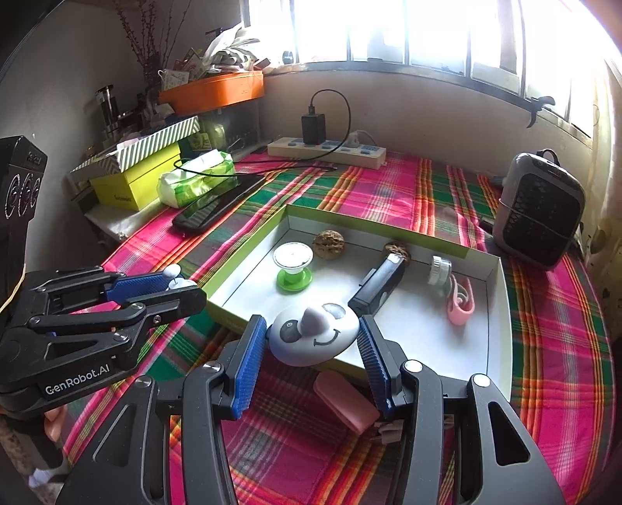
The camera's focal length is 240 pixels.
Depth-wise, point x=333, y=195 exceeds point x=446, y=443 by 233 mm.
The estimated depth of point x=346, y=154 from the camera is 422 mm.
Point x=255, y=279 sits 229 mm from the camera.
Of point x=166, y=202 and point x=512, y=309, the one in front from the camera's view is point x=512, y=309.
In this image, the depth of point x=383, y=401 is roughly 70 mm.
